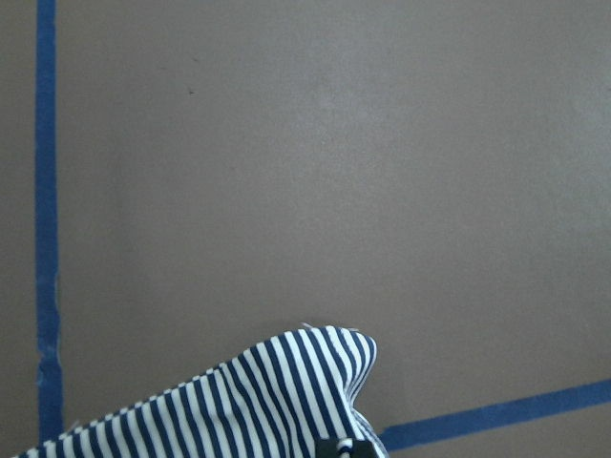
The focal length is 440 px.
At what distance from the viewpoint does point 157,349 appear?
7.79 inches

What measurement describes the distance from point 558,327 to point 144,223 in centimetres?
21.1

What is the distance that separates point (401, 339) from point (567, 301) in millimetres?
91

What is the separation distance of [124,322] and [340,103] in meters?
0.160

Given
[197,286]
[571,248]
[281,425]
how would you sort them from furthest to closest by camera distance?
1. [571,248]
2. [197,286]
3. [281,425]

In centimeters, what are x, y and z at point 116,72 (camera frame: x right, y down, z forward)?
(-10.4, -8.5, 24.1)

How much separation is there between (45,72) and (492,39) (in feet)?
0.858

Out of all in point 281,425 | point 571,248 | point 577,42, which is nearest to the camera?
point 281,425

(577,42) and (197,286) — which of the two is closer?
(197,286)

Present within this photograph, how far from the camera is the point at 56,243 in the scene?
0.208 m

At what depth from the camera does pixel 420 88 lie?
0.258 m

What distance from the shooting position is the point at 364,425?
18.9 centimetres

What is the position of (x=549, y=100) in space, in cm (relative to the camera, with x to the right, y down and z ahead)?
(14.6, -7.7, 26.5)

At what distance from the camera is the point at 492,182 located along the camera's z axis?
24.3 centimetres

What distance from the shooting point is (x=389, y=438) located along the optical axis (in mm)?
196

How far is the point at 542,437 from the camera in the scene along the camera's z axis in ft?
0.665

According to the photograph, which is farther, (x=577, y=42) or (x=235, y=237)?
(x=577, y=42)

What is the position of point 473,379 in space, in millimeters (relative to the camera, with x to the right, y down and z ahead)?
(78, 72, 208)

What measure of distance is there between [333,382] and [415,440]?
0.167ft

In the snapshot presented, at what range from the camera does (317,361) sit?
7.32 inches

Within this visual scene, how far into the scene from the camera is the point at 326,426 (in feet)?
0.580

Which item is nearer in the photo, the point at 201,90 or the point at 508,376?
the point at 508,376

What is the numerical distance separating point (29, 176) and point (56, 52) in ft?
0.242
